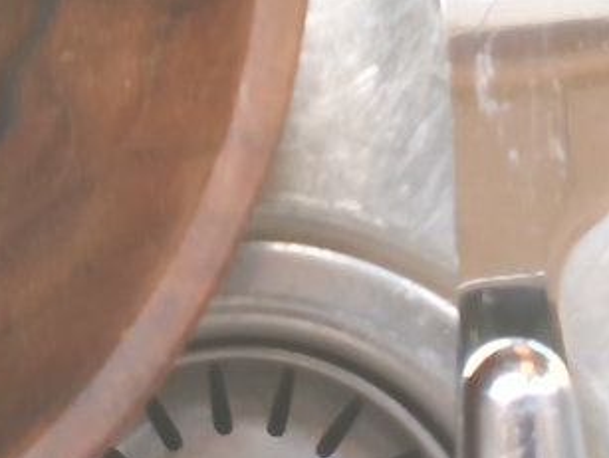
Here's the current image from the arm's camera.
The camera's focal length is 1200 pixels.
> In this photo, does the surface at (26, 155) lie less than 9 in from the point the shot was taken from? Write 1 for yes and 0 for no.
1
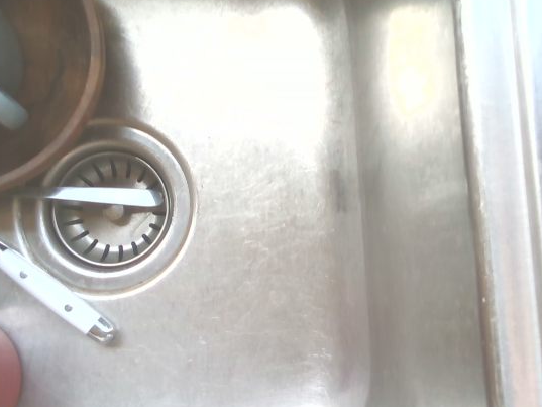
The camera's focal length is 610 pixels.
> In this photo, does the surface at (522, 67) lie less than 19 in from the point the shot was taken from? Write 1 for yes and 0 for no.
1
